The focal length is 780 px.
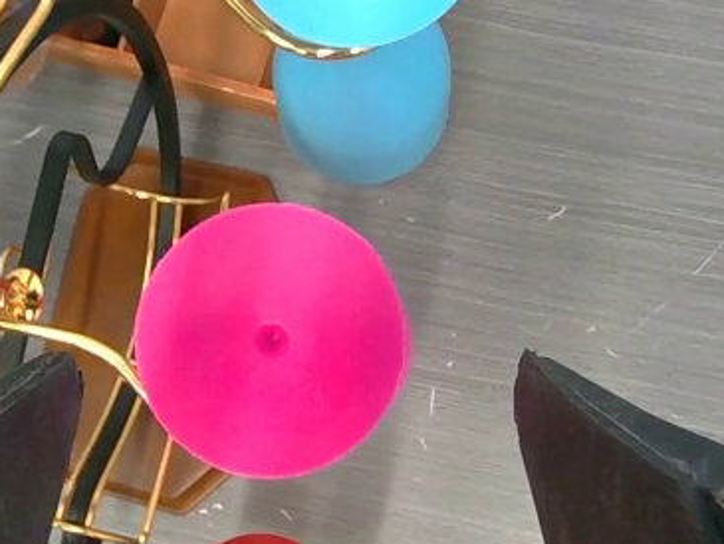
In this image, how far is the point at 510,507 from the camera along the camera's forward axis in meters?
0.47

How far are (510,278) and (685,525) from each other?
40.0 cm

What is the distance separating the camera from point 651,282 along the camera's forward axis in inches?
18.82

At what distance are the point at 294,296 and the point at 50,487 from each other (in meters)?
0.10

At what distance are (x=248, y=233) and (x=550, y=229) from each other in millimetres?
304

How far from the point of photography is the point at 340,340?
0.21 meters

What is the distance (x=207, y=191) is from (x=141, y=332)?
27.5 centimetres

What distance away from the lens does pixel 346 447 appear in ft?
0.69

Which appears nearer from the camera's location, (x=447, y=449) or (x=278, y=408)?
(x=278, y=408)

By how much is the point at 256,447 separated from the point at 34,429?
93 mm

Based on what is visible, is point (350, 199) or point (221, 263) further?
point (350, 199)

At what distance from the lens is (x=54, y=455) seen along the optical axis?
133 millimetres

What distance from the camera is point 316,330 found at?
21.5cm

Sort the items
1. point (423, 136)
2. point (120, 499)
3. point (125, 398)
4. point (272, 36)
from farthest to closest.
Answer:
point (120, 499), point (125, 398), point (423, 136), point (272, 36)

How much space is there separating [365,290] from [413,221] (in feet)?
0.90

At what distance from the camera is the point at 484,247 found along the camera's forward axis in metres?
0.48

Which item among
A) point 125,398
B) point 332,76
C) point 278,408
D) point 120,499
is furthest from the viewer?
point 120,499

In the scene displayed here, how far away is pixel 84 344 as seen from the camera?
0.22 meters

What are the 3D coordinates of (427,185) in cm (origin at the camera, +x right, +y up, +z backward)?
(4.0, 5.3, -48.6)

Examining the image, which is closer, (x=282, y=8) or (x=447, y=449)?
(x=282, y=8)

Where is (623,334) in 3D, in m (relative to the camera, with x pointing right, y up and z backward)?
(0.156, -0.037, -0.477)

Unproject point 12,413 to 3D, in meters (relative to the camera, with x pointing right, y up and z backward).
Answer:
(-0.052, -0.021, -0.113)

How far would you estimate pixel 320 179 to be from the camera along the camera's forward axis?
48.9 centimetres
